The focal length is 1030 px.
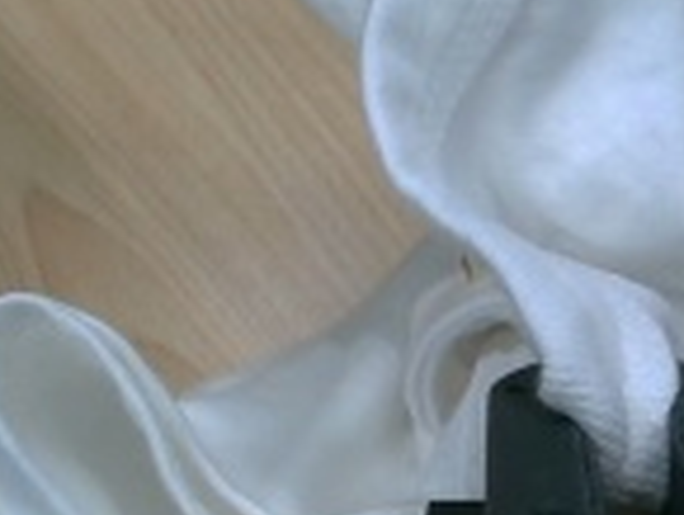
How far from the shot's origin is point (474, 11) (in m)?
0.12

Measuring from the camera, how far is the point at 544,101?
0.393 feet

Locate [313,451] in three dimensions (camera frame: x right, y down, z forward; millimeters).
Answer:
(-5, 40, 215)

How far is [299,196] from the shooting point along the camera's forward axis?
0.891ft

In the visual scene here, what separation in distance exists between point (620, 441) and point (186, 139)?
212mm

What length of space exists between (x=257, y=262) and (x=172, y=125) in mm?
54

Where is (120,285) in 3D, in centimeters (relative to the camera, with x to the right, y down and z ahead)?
(-5.1, 0.8, 25.6)

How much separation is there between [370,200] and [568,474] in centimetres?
19.1

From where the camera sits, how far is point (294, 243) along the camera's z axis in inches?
10.30

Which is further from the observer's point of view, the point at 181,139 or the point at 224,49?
the point at 224,49

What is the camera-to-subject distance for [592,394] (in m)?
0.09

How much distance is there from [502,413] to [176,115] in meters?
0.21

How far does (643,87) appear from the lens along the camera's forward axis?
0.373 ft

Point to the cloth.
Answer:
(634, 96)

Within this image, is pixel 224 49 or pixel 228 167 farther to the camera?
pixel 224 49

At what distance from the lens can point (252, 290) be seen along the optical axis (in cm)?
25.2

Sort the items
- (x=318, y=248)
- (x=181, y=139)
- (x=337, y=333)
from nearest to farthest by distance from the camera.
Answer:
(x=337, y=333) < (x=318, y=248) < (x=181, y=139)

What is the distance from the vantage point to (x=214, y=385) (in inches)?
9.24
